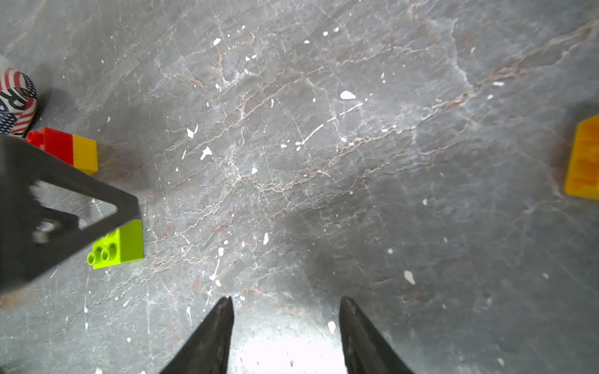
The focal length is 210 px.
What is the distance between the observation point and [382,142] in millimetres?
124

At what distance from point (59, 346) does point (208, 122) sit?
243mm

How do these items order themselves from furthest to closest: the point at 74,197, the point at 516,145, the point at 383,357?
the point at 74,197 → the point at 516,145 → the point at 383,357

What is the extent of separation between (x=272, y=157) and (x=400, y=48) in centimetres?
10.1

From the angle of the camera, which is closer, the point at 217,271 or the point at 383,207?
the point at 383,207

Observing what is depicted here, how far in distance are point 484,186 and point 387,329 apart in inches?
3.36

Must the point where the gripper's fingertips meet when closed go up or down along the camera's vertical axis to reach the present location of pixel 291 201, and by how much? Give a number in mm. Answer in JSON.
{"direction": "up", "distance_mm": 42}

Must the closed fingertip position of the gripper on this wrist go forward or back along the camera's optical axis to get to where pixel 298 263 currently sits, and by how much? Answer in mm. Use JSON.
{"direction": "forward", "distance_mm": 37}

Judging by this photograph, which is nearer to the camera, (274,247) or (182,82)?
(274,247)

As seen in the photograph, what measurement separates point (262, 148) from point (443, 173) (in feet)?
0.362

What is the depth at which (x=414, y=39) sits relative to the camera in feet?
0.411

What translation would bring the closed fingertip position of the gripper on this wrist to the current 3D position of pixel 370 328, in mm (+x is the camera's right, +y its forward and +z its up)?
(29, -19, 3)

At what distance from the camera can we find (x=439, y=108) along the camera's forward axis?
117mm

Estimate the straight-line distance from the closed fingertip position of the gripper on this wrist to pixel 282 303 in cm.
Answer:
4.1

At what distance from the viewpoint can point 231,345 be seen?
140 mm

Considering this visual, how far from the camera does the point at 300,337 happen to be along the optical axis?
4.96 inches

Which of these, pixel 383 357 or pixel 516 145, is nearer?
pixel 383 357

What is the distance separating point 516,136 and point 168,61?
25.7 centimetres

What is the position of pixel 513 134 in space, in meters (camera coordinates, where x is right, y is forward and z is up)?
(0.113, 0.105, 0.025)

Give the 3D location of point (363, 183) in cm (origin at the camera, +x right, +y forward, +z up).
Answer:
(4.5, 12.5, 0.2)

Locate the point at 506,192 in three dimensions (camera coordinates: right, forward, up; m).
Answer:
(0.107, 0.103, -0.002)

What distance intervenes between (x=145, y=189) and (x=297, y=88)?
0.151 m

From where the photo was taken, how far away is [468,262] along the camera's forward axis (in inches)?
4.11

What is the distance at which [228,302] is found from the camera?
0.090 meters

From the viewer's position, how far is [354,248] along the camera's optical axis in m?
0.123

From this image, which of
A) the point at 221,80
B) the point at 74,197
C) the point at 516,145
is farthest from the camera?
the point at 74,197

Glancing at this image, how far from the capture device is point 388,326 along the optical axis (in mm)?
112
